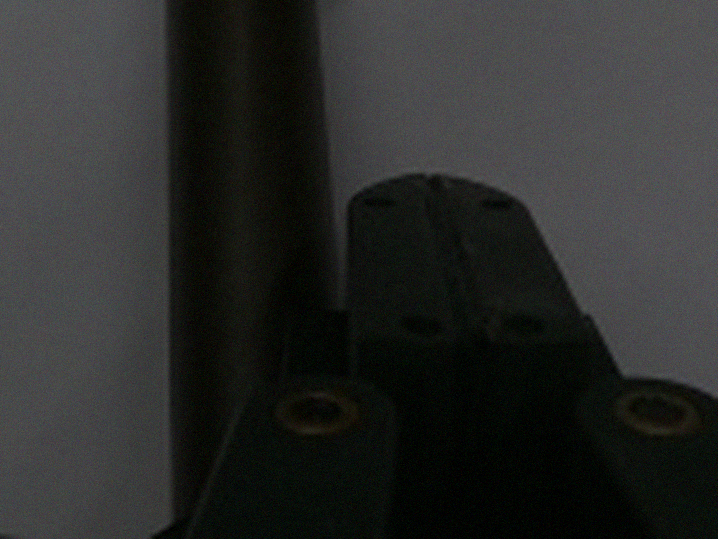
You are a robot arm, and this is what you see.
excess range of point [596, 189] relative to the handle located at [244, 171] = 2.4 cm
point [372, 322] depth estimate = 8.1 cm
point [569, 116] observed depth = 12.8 cm
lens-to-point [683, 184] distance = 12.5 cm
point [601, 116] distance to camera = 12.8 cm
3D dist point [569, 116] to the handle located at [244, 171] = 4.8 cm
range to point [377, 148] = 12.7 cm
